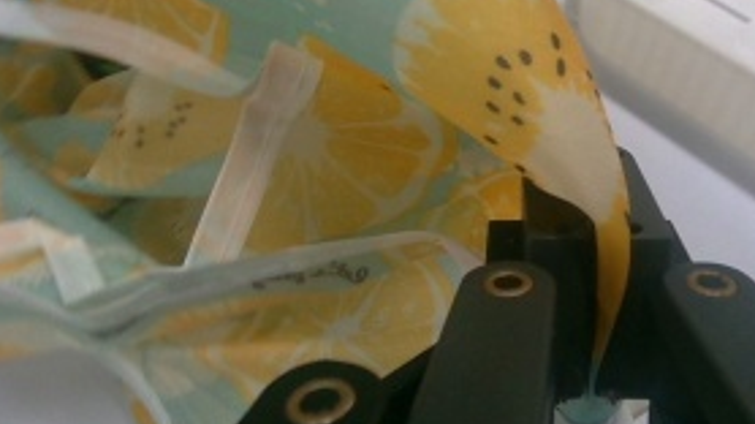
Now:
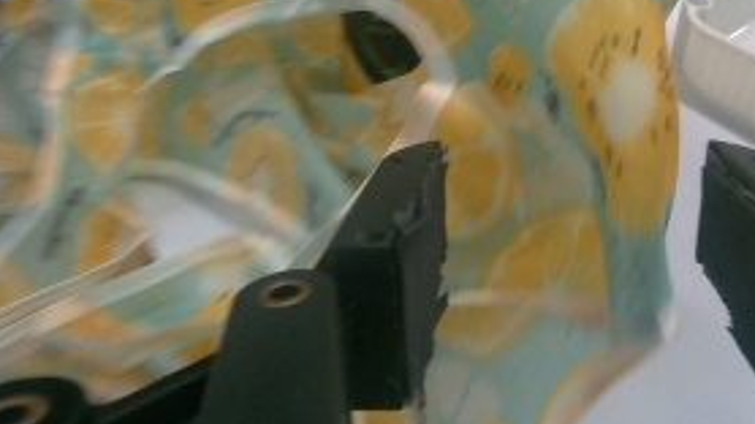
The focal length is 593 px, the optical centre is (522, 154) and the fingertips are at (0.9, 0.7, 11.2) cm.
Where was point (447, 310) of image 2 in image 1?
out of view
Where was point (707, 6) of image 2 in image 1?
out of view
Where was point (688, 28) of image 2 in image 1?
out of view
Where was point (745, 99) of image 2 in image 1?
[654, 70]
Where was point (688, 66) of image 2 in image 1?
[584, 27]
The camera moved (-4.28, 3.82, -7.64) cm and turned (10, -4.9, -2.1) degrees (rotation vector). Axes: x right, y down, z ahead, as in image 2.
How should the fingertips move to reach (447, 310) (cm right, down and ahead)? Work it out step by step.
Match in image 1: out of view, so can't triangulate
Depth ≈ 15.9 cm
Right of the camera = (x − centre x) × depth / focal length = (447 − 522) × 15.9 / 593 = -2.0 cm
Down from the camera = (y − centre y) × depth / focal length = (310 − 154) × 15.9 / 593 = 4.2 cm
Offset = (right, down, depth) − fingertips = (-2.0, 4.2, 15.9) − (0.9, 0.7, 11.2) = (-2.9, 3.5, 4.7) cm
Is that point where the fingertips would close? no
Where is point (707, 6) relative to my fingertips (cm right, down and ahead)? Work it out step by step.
Match in image 1: out of view, so can't triangulate
Depth ≈ 31.6 cm
Right of the camera = (x − centre x) × depth / focal length = (707 − 522) × 31.6 / 593 = 9.9 cm
Down from the camera = (y − centre y) × depth / focal length = (6 − 154) × 31.6 / 593 = -7.9 cm
Offset = (right, down, depth) − fingertips = (9.9, -7.9, 31.6) − (0.9, 0.7, 11.2) = (9.0, -8.6, 20.4) cm
Is that point where the fingertips would close? no
